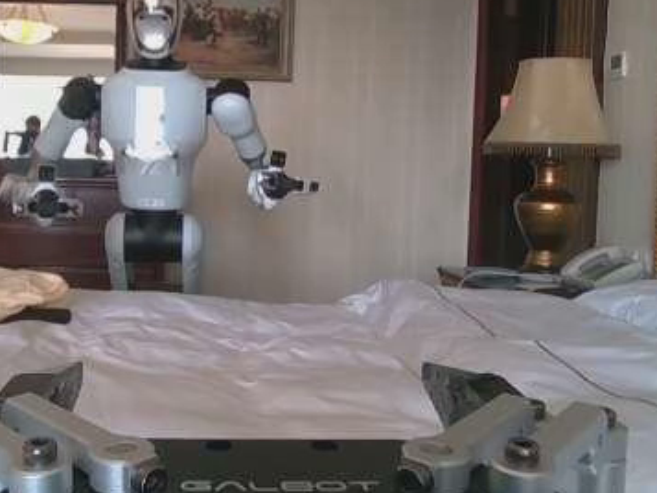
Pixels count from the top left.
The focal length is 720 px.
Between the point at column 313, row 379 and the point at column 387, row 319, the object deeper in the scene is the point at column 387, row 319.
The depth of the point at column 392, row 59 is 3.7 m.
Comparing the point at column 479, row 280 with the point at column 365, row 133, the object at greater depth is the point at column 365, row 133.
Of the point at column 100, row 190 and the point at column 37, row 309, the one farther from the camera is the point at column 100, row 190.
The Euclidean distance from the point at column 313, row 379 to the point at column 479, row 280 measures 1.4 m.
